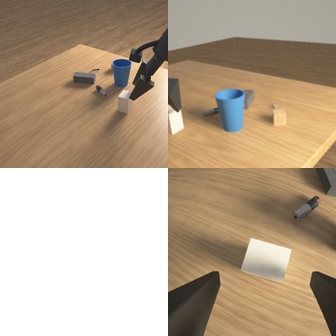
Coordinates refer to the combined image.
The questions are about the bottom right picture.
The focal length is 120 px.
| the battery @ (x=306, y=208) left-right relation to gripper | right |
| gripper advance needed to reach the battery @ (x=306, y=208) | 10.1 cm |
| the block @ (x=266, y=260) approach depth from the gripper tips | 2.2 cm |
